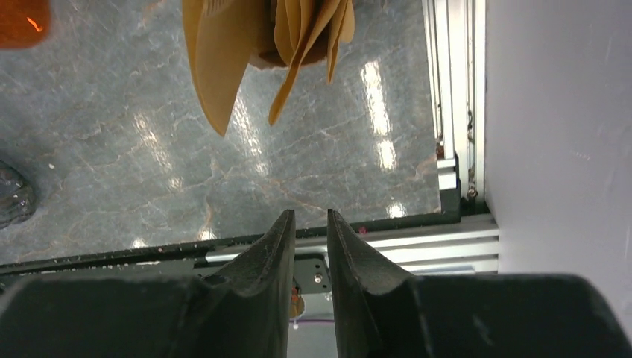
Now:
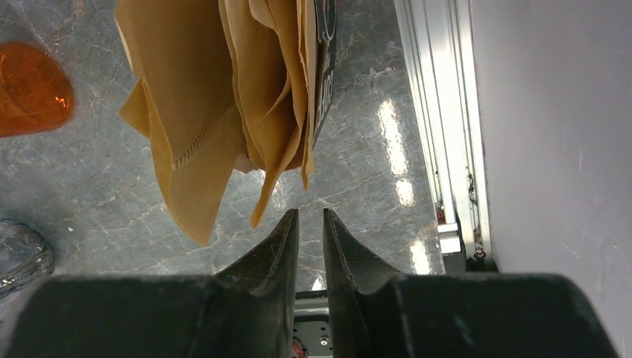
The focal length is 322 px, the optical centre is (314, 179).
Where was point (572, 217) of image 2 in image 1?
[593, 116]
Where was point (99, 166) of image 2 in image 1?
[82, 94]
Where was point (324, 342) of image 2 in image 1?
[318, 280]
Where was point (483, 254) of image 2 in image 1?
[475, 194]
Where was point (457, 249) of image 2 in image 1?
[453, 185]
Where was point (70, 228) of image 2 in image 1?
[51, 165]
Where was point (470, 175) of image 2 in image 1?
[470, 112]
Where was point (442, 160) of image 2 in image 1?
[446, 92]
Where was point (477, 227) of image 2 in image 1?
[472, 166]
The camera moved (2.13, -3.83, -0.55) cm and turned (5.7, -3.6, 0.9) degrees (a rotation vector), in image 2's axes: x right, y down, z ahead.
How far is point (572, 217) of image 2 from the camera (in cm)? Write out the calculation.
Same point in image 1: (593, 116)
Lens distortion: small
With the camera's turn undone = (593, 116) rotated by (-5.7, 3.6, -0.9) degrees = (625, 141)
Disparity in y = 141 - 217 = -76 px
Pixels from centre = 141 - 179 = -38 px
Depth = (focal length × move down - pixels from centre × move ahead) / disparity = (322 × (-3.83) - (-38) × (-0.55)) / (-76) = (-1233.26 - 20.9) / (-76) = -1254.16 / (-76) = 16.5 cm
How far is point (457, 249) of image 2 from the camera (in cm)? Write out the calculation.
Same point in image 1: (453, 185)
Lens distortion: small
With the camera's turn undone = (453, 185) rotated by (-5.7, 3.6, -0.9) degrees = (479, 215)
Disparity in y = 215 - 249 = -34 px
Pixels from centre = 215 - 179 = 36 px
Depth = (focal length × move down - pixels from centre × move ahead) / disparity = (322 × (-3.83) - 36 × (-0.55)) / (-34) = (-1233.26 - (-19.8)) / (-34) = -1213.46 / (-34) = 35.7 cm
